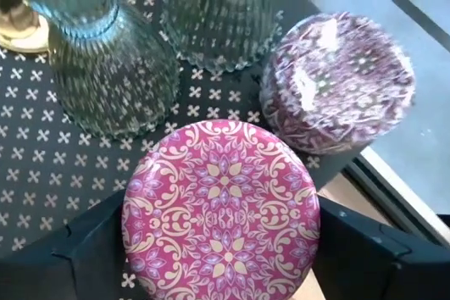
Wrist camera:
Suppose the purple patterned holder located at (336, 80) gets nudged to the left in the picture; would it end up more centred? Yes.
Which way should the wrist camera pan, left or right, to bring the purple patterned holder located at (336, 80) to the middle of the image? Right.
